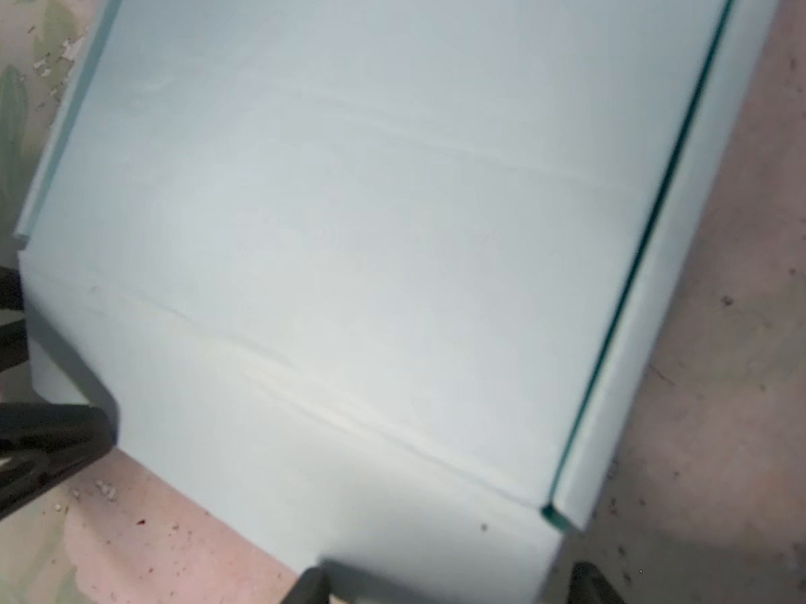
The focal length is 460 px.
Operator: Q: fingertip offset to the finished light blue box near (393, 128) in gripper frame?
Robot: left by 0.8 cm, up by 8.0 cm, forward by 3.4 cm
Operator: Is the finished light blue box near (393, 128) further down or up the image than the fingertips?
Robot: up
